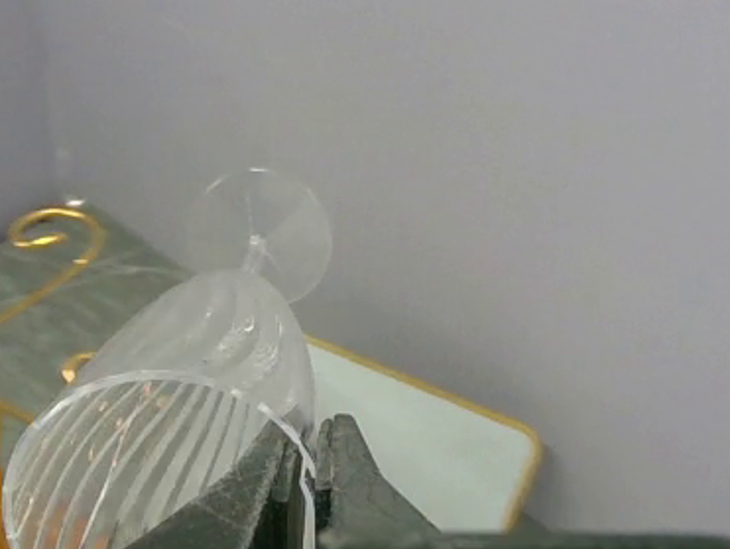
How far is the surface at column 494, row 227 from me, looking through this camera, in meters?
0.617m
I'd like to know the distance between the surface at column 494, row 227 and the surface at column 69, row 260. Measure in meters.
0.540m
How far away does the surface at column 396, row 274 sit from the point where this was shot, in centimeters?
70.9cm
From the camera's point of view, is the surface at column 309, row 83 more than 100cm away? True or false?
false
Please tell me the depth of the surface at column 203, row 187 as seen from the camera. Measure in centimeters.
83.0cm
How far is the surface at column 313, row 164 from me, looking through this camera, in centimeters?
71.0cm
